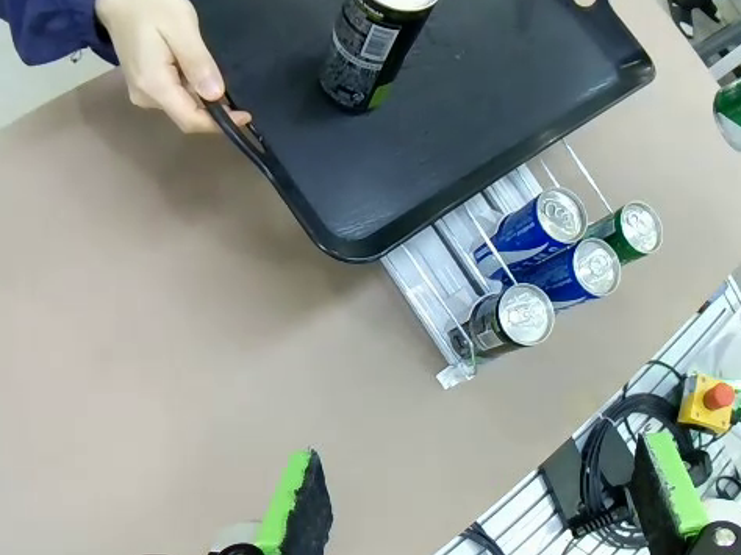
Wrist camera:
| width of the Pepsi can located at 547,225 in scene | 50 millimeters |
